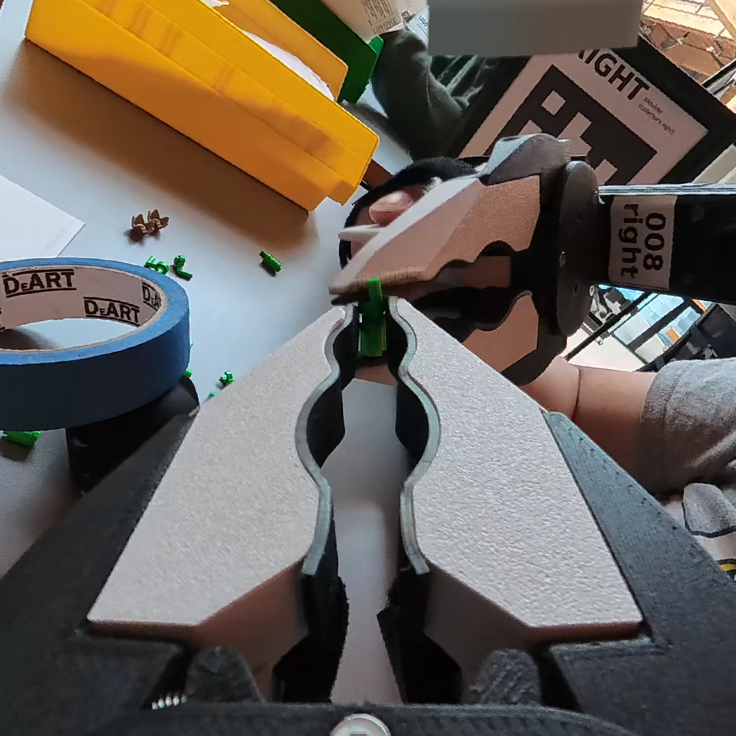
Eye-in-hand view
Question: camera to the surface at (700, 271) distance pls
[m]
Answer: 0.220

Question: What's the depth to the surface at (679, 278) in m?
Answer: 0.228

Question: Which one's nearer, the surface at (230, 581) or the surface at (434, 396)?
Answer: surface at (230, 581)

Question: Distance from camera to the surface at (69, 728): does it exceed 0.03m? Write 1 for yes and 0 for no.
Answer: 1

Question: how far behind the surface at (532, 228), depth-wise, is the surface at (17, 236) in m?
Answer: 0.084

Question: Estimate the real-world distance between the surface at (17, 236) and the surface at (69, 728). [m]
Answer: 0.295

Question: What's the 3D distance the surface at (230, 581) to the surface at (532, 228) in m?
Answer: 0.175

